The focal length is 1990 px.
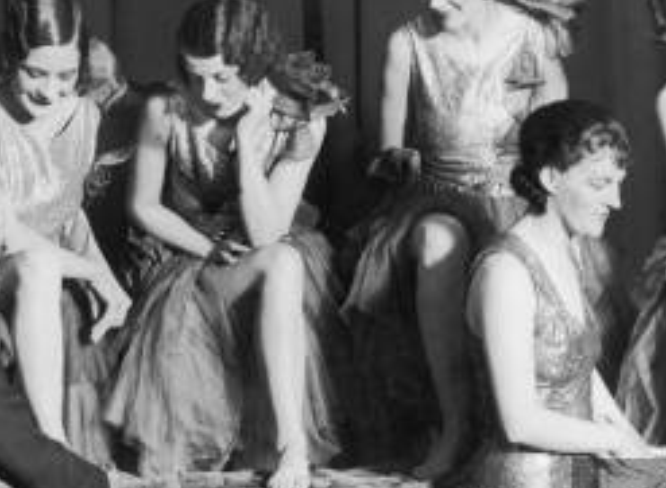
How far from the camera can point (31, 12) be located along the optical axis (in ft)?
12.7

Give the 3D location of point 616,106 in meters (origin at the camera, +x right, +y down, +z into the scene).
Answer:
(0.68, -0.33, 4.78)

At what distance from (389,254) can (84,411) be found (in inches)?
26.6

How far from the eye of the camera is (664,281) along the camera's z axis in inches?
149

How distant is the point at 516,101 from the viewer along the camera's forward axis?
419 cm

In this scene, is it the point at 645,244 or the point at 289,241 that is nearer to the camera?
the point at 289,241

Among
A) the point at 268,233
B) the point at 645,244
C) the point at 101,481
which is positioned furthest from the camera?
the point at 645,244

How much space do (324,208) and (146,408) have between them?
0.96 m

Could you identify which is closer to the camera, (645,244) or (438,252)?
(438,252)

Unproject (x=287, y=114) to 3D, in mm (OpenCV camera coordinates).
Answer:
(-91, -259, 4017)

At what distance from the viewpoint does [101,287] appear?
3971mm

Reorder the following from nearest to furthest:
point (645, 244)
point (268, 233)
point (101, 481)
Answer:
point (101, 481) < point (268, 233) < point (645, 244)

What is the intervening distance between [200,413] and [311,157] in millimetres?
564

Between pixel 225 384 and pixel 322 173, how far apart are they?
3.04 ft

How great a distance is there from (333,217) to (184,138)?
0.65 metres

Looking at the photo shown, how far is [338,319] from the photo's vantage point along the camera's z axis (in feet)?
13.3

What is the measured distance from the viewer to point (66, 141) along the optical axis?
4046 mm

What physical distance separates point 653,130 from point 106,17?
58.1 inches

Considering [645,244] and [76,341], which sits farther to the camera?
[645,244]

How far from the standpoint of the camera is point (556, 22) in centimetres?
425

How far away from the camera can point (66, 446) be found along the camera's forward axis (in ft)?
11.8

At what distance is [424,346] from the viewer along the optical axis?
395 centimetres

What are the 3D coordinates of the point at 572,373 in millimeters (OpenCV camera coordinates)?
(427, 230, 3514)
